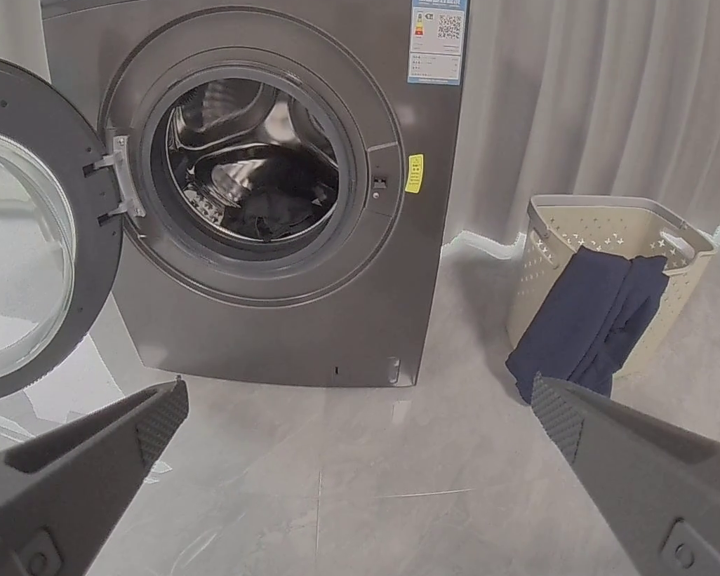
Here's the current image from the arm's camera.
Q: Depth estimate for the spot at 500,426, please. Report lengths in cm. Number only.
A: 70.2
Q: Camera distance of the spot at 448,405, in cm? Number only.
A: 74.6
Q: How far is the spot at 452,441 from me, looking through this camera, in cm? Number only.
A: 68.1
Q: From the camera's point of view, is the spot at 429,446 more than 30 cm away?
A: Yes
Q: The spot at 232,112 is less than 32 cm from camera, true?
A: No
